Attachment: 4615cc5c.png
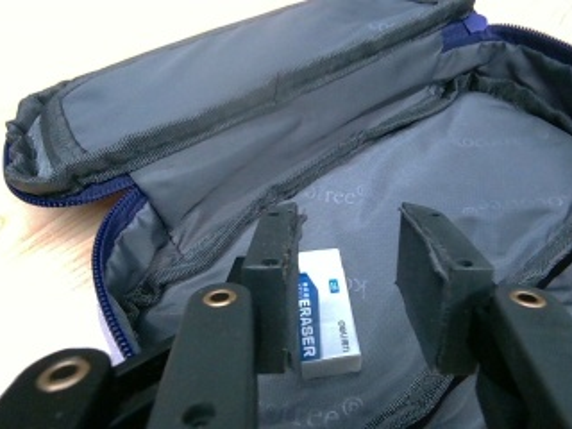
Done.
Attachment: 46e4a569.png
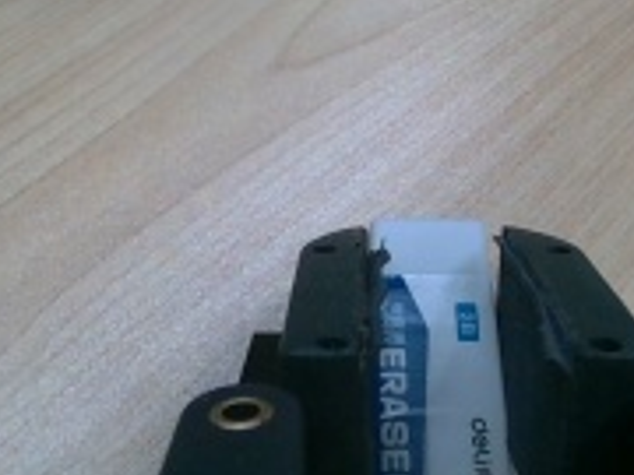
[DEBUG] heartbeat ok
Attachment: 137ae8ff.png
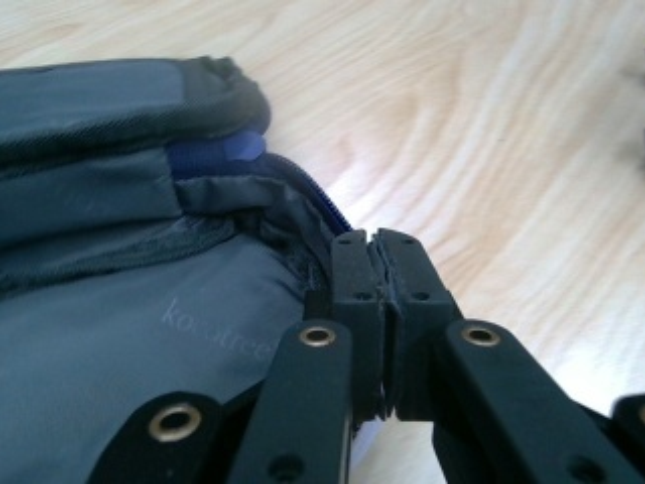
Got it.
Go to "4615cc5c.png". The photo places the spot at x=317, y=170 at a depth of 17.2 centimetres.
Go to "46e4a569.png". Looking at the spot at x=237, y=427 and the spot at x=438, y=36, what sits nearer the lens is the spot at x=237, y=427.
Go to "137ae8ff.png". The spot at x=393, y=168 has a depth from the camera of 19.4 centimetres.
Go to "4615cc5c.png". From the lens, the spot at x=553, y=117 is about 18.1 centimetres away.
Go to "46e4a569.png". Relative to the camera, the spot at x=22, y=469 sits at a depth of 10.4 centimetres.
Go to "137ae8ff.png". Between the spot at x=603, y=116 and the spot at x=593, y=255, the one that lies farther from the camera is the spot at x=603, y=116.
